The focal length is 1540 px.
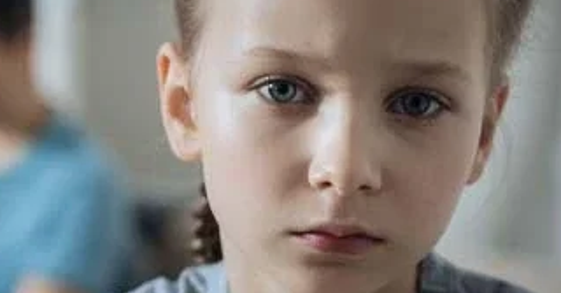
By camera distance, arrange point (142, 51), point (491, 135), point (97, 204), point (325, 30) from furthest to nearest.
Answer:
point (142, 51) → point (97, 204) → point (491, 135) → point (325, 30)

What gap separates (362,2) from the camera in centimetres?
65

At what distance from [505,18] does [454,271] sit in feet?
0.45

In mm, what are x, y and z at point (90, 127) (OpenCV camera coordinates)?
(-417, -43, 3356)

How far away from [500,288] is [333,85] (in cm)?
18

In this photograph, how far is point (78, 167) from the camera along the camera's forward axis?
81.4 inches

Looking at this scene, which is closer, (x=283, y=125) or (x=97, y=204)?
(x=283, y=125)

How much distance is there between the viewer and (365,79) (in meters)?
0.66

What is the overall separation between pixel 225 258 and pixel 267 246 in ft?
0.34

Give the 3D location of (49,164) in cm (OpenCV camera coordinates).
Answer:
(-32, 2, 209)

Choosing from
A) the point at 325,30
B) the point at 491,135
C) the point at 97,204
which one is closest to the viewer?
the point at 325,30

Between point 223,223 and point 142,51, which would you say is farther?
point 142,51

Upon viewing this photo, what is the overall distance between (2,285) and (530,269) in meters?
0.75

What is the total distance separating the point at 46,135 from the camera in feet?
7.00

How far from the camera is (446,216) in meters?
0.70

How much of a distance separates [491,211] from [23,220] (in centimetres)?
101

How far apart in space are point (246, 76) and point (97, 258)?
139cm

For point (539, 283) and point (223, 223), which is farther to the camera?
point (539, 283)

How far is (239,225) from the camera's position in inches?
27.7

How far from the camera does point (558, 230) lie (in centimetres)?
304

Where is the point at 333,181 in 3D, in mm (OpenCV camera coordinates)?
(22, 15, 651)

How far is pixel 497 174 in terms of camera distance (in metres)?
2.65

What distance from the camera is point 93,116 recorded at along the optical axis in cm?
335
